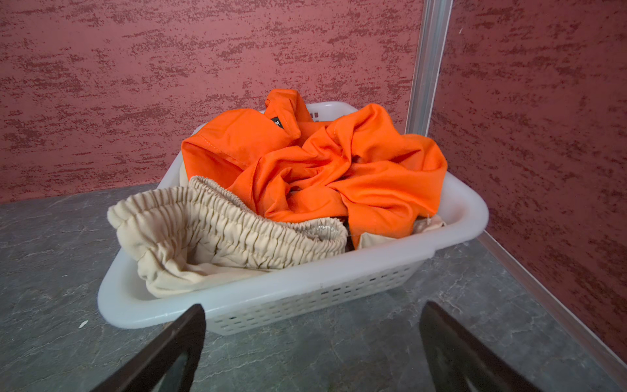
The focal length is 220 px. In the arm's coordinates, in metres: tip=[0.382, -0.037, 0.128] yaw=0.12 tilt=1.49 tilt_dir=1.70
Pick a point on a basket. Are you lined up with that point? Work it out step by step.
Basket: at (271, 288)
Where the gripper would land, going straight down: below the picture
Offset right in the picture: about -0.024 m
Offset up in the picture: about 0.030 m
Picture right, in the arm's axes = (cos(yaw), sin(yaw)) = (cos(0.12), sin(0.12)) = (0.993, 0.120)
Picture up, in the arm's axes = (-sin(yaw), cos(yaw)) = (-0.120, 0.993)
Move = offset right * picture right + offset up * picture up = -0.024 * (0.993, 0.120) + 0.030 * (-0.120, 0.993) = (-0.027, 0.027) m
Goal = tip + move = (0.382, -0.037) + (-0.027, 0.027) = (0.355, -0.010) m
Distance to move = sqrt((-0.027)^2 + 0.027^2) = 0.038 m
Lined up (within 0.02 m)? 0.038 >= 0.02, so no
